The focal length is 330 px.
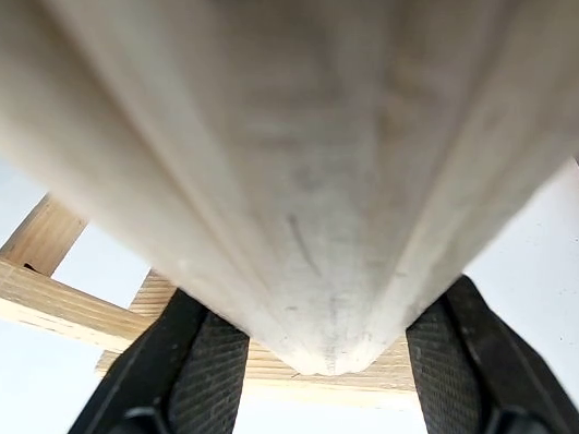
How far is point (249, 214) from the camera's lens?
0.156 feet

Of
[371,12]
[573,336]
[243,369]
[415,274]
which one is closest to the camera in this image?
[371,12]

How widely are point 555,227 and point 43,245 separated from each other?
1.182 ft

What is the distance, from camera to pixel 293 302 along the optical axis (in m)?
0.063

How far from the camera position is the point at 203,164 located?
4.2 cm

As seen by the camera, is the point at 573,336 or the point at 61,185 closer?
the point at 61,185

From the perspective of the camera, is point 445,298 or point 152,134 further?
point 445,298

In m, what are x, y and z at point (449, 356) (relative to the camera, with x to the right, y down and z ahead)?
(0.031, 0.027, 0.060)

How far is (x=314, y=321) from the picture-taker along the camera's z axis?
6.7cm

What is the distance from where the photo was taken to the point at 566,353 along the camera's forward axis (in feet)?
0.648

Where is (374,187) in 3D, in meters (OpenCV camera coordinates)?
(0.011, -0.004, 0.043)

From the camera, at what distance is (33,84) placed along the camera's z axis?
0.123 ft

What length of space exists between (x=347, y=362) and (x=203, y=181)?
68 millimetres

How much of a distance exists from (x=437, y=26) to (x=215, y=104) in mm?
23

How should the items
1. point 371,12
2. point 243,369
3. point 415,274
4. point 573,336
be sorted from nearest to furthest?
1. point 371,12
2. point 415,274
3. point 243,369
4. point 573,336

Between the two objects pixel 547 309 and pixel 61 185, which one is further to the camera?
pixel 547 309

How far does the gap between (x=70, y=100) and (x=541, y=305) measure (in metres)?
0.288

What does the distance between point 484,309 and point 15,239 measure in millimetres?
202

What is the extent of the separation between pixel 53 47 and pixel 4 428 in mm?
376

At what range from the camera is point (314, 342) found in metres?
0.075

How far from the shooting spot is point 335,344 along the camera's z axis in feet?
0.246

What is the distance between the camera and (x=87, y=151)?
0.042m

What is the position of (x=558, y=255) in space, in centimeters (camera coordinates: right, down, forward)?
(21.6, 3.1, 24.7)
